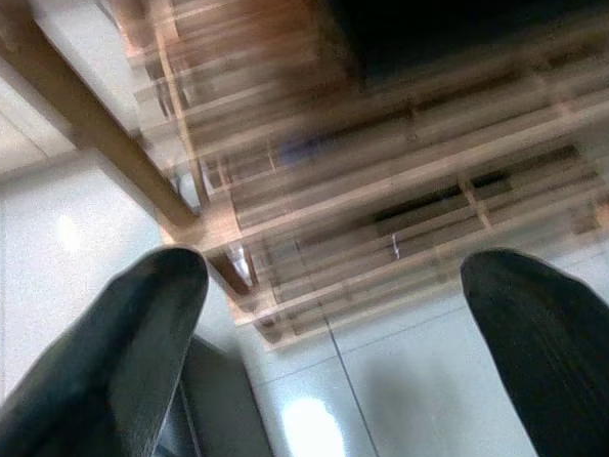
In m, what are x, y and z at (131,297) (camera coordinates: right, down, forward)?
(-0.029, 0.012, 0.070)

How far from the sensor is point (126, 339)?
0.211ft

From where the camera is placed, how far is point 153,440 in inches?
3.03

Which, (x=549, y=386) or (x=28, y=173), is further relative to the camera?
(x=28, y=173)

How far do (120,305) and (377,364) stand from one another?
72.7 cm

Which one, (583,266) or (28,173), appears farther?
(28,173)

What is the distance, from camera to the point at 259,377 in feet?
2.46

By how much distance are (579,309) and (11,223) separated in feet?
3.30

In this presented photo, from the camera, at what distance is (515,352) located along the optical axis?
0.267ft

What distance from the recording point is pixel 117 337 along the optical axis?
0.06m

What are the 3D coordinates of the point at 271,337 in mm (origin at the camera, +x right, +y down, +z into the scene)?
(-60, 200, 767)

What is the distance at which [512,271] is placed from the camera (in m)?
0.08

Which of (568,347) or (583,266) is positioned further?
(583,266)

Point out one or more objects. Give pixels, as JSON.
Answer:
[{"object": "blurred rack slats", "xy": [382, 184]}]

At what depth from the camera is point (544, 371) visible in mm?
72

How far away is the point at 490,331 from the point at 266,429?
71.7 cm

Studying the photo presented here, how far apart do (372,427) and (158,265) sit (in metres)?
0.73

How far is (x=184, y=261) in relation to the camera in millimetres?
89
